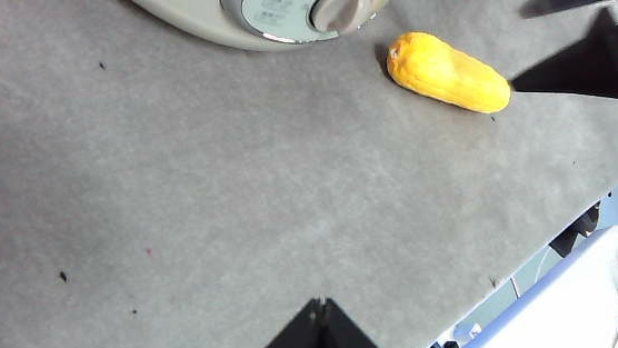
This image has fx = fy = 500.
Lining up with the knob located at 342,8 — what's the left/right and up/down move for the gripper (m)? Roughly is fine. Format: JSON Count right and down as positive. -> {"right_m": 0.01, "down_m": -0.08}
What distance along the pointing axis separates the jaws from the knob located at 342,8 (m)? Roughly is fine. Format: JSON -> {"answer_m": 0.18}
